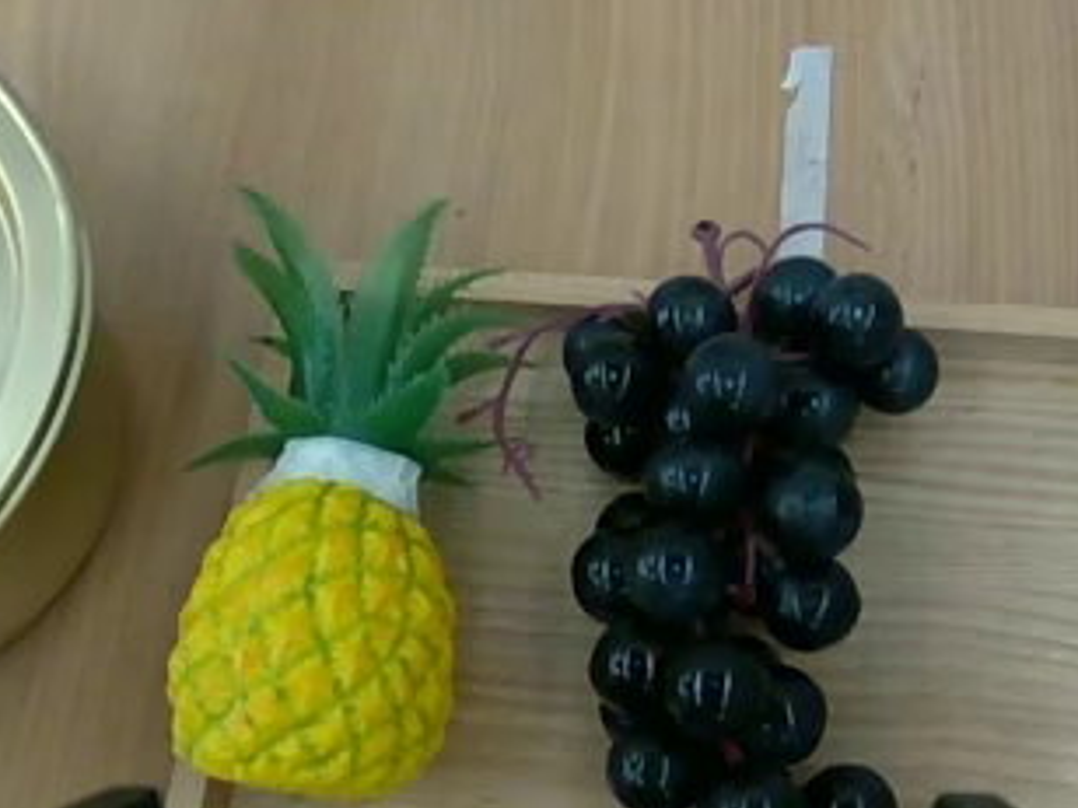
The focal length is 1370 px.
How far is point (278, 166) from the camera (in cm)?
38.2
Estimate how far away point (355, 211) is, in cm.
37.5
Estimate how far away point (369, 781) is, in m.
0.272
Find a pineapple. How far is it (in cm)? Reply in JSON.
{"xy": [313, 673], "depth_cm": 26.2}
